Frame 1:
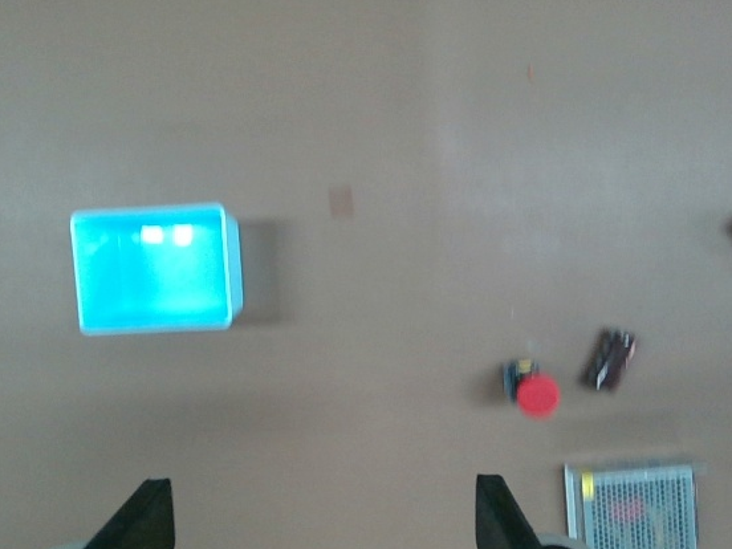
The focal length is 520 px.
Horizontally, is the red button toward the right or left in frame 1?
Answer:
right
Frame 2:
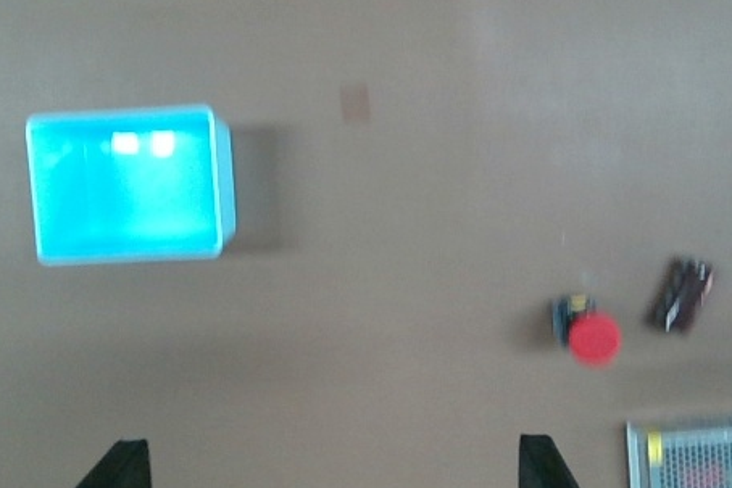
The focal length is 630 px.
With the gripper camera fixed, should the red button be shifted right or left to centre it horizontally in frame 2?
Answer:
left
